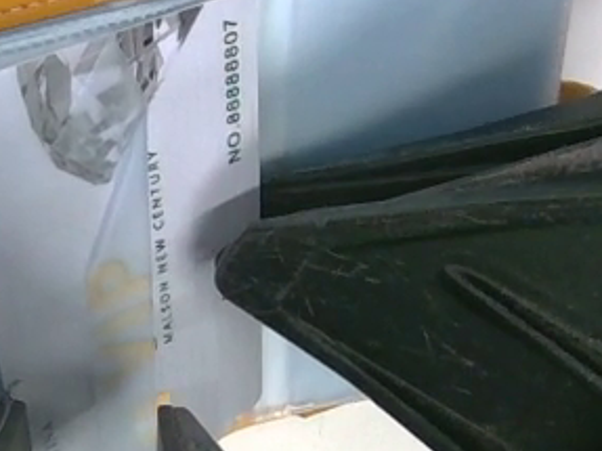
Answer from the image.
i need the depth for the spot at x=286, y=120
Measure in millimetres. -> 164 millimeters
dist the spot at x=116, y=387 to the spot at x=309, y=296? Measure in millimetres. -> 37 millimeters
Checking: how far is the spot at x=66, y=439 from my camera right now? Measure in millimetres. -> 153 millimeters
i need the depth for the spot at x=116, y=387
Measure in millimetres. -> 156 millimeters
